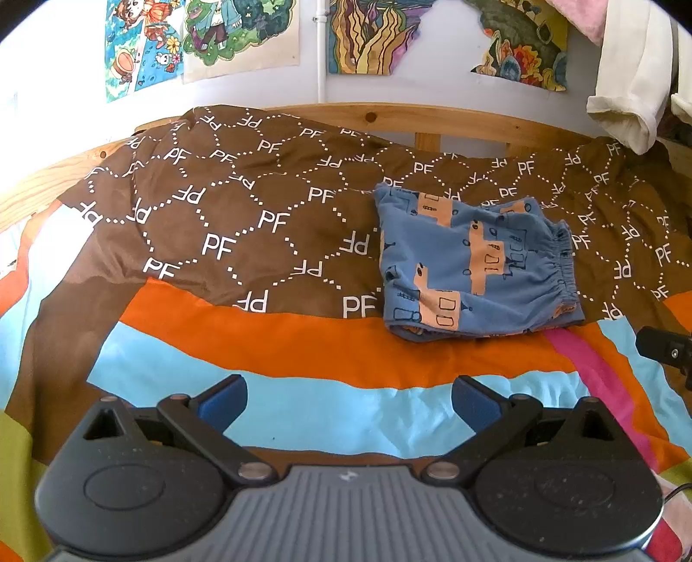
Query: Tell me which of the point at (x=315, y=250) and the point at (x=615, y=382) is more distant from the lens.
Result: The point at (x=315, y=250) is farther.
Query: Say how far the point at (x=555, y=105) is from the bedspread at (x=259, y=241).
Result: Just about 27.1 inches.
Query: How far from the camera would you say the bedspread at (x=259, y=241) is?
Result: The depth is 12.8 inches.
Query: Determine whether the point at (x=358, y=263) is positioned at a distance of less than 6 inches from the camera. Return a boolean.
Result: false
